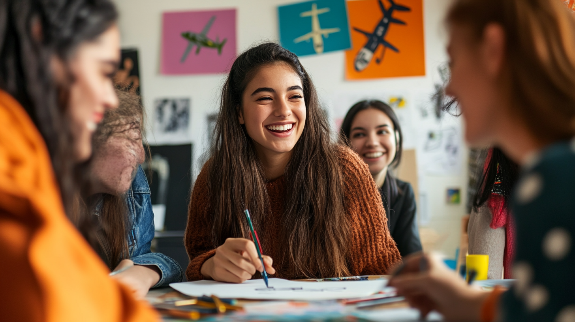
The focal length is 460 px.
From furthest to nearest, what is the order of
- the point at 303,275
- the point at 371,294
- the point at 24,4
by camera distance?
the point at 303,275 → the point at 371,294 → the point at 24,4

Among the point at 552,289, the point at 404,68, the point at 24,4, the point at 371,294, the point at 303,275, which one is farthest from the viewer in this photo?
the point at 404,68

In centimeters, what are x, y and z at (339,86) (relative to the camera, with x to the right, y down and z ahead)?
(30, -43, 265)

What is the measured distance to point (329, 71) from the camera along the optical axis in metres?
2.66

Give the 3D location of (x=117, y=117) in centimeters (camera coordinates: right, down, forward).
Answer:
(-40, -10, 106)

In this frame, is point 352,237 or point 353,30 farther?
point 353,30

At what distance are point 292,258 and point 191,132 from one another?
5.61 feet

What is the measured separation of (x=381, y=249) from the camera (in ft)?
3.72

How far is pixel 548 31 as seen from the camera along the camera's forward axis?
1.52 ft

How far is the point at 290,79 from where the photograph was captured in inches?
51.7

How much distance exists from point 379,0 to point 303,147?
167 cm

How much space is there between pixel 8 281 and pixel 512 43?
0.55 metres

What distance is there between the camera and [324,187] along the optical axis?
4.05 feet

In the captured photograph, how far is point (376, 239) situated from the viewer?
1.15m

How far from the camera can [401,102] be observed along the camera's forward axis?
2.63 m

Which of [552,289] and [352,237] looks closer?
[552,289]

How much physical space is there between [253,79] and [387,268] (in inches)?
25.5

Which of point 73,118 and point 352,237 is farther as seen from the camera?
point 352,237

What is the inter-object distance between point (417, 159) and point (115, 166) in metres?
1.95

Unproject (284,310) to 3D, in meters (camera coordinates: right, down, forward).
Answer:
(0.00, 0.20, 0.61)

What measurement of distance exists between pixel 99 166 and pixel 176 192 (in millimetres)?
1607

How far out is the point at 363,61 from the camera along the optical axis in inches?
104

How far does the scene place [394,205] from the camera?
6.18 feet
